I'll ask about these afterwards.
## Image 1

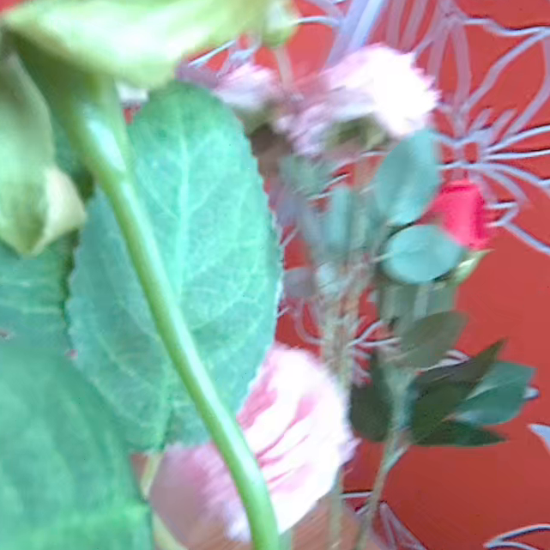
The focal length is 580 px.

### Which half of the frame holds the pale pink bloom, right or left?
right

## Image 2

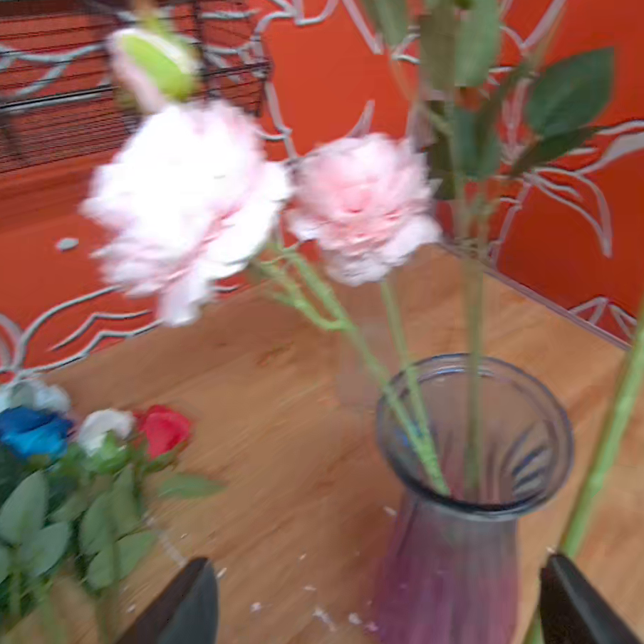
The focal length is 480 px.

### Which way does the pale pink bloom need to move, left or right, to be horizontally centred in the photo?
right

